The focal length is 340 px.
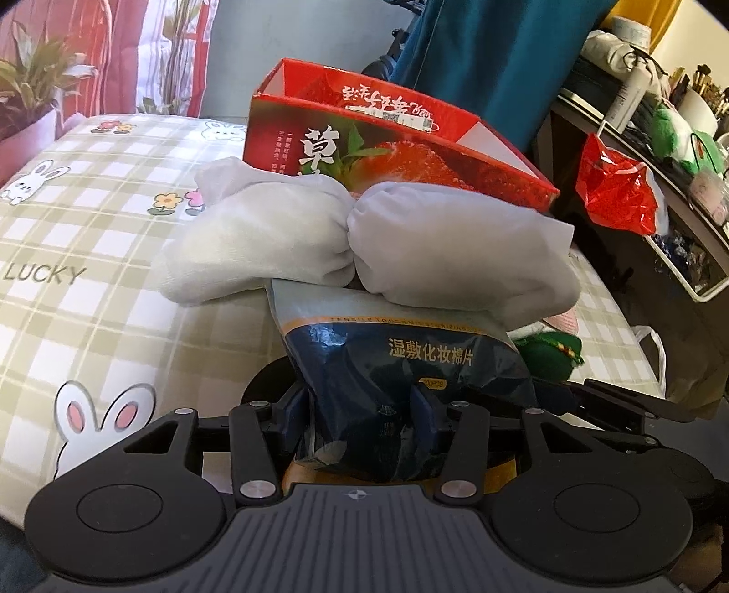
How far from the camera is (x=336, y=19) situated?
138.4 centimetres

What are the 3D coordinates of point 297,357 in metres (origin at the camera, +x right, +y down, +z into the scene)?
(-0.026, 0.021, 0.142)

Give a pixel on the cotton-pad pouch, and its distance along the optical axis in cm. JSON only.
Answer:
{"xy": [400, 351], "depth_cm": 15.3}

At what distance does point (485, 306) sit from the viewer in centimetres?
17.5

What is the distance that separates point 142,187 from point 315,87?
0.832 feet

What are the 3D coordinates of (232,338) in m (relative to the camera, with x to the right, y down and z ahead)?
(-0.086, 0.021, 0.220)

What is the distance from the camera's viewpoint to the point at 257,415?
0.303ft

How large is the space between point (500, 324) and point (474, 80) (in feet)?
1.57

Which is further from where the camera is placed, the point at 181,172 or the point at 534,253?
the point at 181,172

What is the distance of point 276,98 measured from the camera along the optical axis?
21.1 cm

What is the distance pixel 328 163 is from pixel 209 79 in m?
1.87

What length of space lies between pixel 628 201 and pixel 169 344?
579 mm

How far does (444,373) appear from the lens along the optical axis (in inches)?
6.18

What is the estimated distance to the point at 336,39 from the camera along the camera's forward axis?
148.0cm

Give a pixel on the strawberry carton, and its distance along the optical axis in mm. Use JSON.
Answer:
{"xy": [409, 150], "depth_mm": 253}

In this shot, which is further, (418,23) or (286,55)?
(286,55)

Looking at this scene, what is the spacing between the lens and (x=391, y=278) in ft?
0.53

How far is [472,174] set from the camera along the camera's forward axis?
0.27 metres

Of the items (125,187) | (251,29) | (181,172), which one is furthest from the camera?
(251,29)
